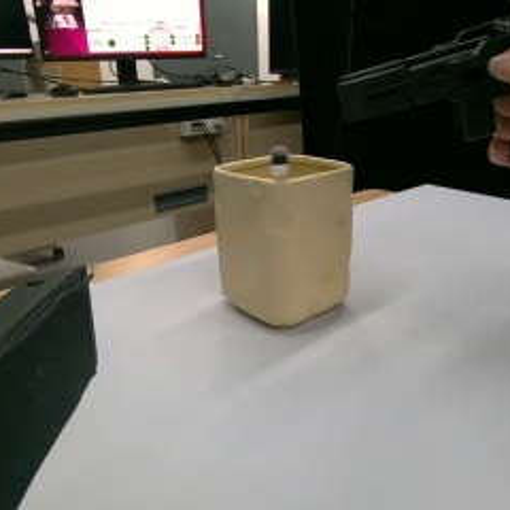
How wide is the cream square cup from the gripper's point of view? Maybe 3.8 in.
